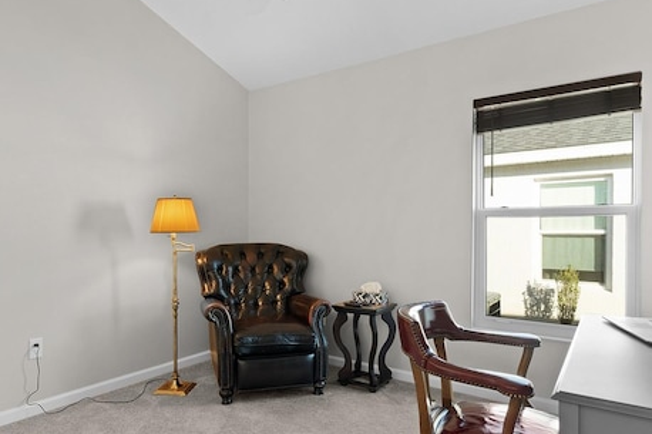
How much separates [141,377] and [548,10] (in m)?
3.81

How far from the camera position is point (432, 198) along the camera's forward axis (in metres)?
3.53

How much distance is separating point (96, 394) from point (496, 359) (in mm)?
2801

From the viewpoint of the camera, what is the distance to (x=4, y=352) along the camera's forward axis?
2647 mm

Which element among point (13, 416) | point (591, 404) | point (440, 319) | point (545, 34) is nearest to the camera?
point (591, 404)

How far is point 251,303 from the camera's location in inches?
146

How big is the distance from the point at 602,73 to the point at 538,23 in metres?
0.52

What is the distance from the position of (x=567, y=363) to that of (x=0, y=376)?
2987 mm

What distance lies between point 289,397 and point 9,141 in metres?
2.46

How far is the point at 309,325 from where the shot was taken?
10.9 ft

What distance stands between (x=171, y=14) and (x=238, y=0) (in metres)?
0.65

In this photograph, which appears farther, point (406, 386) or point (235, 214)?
point (235, 214)

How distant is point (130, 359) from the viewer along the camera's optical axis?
3406 millimetres

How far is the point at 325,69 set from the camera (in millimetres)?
4014

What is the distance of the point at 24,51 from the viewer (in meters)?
2.81

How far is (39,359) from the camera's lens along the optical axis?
282 cm

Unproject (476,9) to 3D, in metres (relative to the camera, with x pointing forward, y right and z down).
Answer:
(3.15, 0.95, -1.33)

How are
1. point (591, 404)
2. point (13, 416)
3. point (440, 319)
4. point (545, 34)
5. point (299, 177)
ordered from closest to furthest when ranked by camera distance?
point (591, 404) → point (440, 319) → point (13, 416) → point (545, 34) → point (299, 177)

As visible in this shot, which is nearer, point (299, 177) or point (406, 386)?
point (406, 386)

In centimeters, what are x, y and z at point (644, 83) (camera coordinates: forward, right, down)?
(284, 179, -75)

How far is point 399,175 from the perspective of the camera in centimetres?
368

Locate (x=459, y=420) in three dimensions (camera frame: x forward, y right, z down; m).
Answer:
(1.67, 0.47, 0.73)
